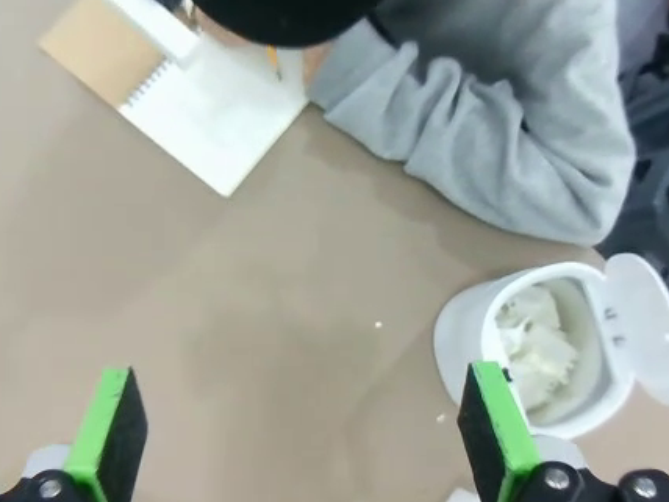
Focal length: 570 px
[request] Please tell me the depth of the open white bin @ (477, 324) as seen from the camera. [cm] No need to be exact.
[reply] Approximately 42cm.
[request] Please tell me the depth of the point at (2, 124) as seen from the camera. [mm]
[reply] Approximately 519mm.
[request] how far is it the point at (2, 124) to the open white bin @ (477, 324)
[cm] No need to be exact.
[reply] Approximately 51cm.
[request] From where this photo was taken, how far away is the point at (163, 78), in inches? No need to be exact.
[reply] Approximately 21in.
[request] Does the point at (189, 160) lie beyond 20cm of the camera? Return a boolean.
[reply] True
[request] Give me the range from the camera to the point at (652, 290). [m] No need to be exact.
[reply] Approximately 0.33m.
